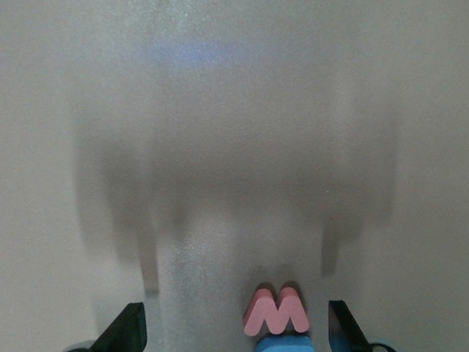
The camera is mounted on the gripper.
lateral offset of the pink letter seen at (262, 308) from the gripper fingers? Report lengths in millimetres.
right by 13 millimetres

